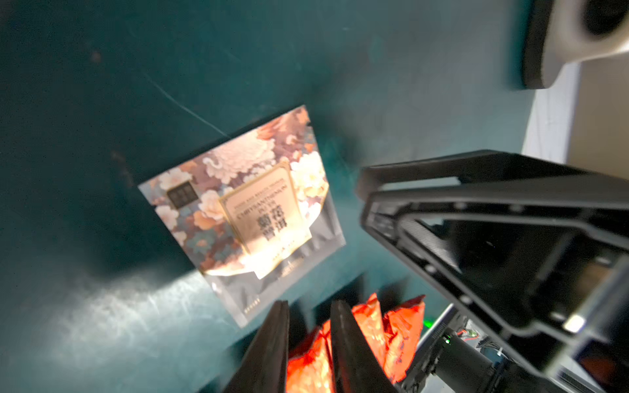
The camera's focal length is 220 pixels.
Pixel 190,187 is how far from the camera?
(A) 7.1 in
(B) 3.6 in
B
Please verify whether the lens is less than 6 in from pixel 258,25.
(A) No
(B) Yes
B
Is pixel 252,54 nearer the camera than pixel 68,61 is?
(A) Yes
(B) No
B
